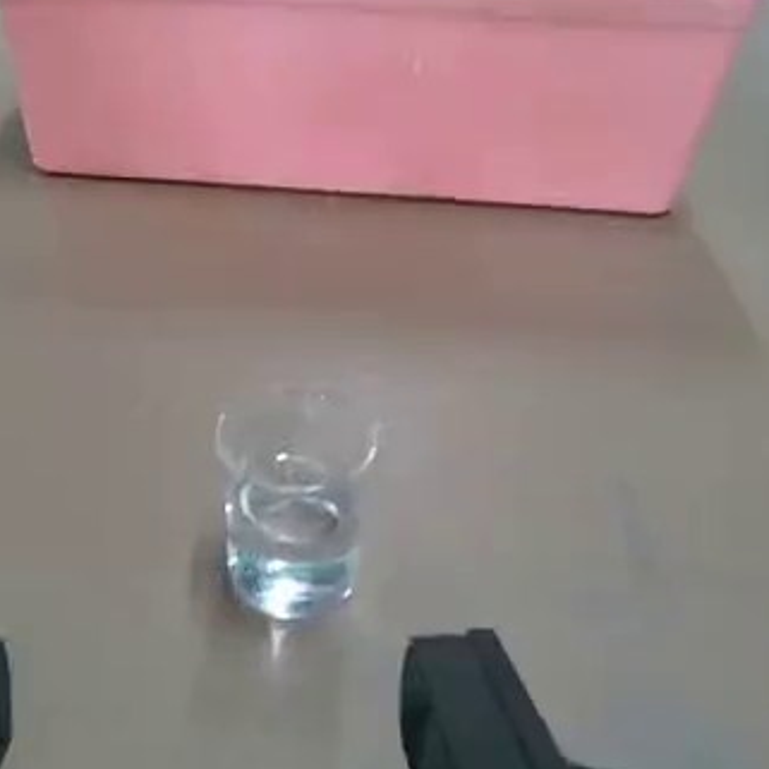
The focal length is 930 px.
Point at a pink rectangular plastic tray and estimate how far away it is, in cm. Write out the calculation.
Position in the image: (446, 37)
Edges: (2, 4), (733, 55)
Size in pixels = sqrt((733 - 2)^2 + (55 - 4)^2) = 733 px
Physical size: about 29.9 cm
Depth = focal length * physical size / size in pixels = 930 * 29.9 / 733 = 37.9 cm
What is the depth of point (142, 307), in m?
0.352
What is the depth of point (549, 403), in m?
0.309
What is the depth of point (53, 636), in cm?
23.2
